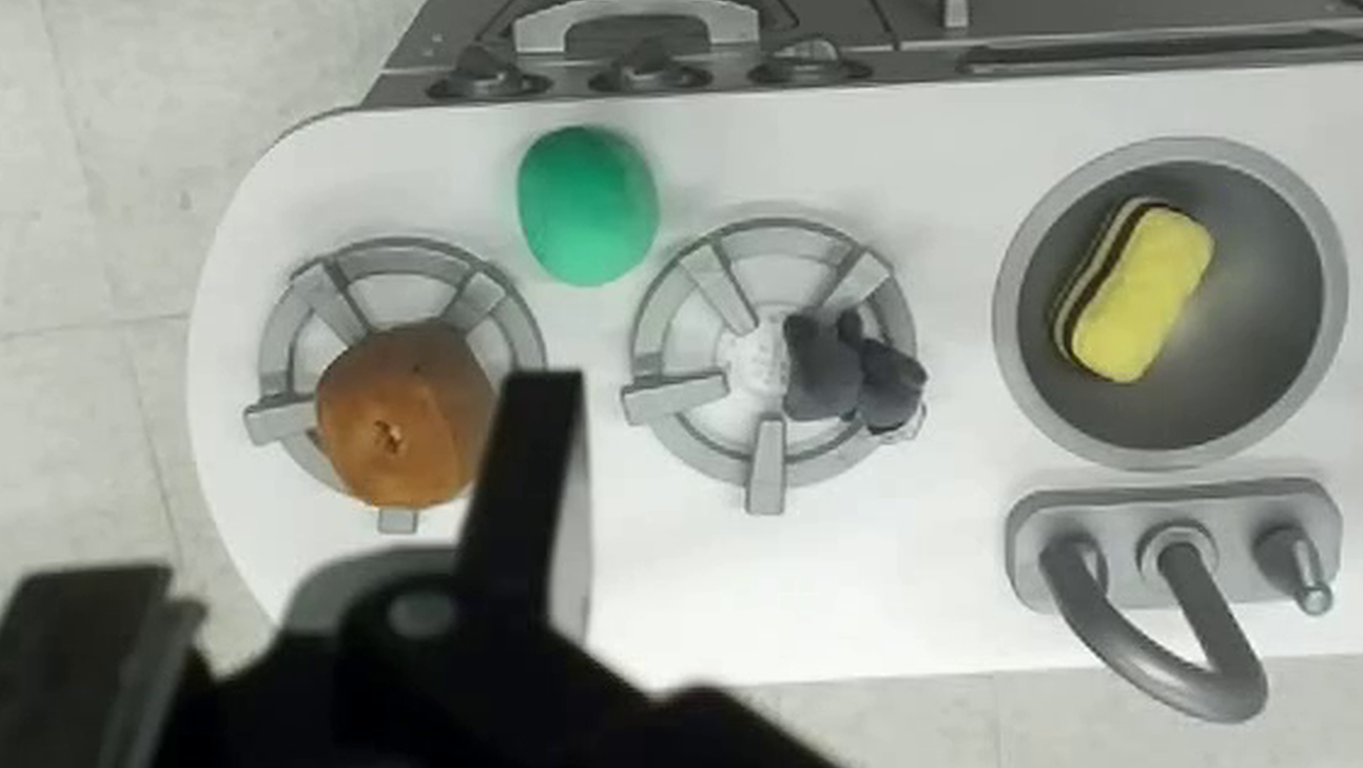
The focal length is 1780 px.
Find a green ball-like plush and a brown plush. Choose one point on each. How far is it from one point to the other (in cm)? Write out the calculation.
Green ball-like plush: at (589, 202), depth ≈ 76.8 cm
Brown plush: at (406, 416), depth ≈ 77.9 cm
Offset in the image plane ≈ 12.3 cm
Depth offset = 77.9 - 76.8 = 1.1 cm
Straight-line distance = √(offset in the image plane² + depth offset²) = √(12.3² + 1.1²) = 12.3 cm
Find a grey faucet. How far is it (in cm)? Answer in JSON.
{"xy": [1174, 560], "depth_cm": 83.8}
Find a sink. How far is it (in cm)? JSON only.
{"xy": [1267, 309], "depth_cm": 84.0}
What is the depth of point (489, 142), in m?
0.81
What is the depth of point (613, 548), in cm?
87.1
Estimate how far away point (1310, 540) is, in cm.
85.1
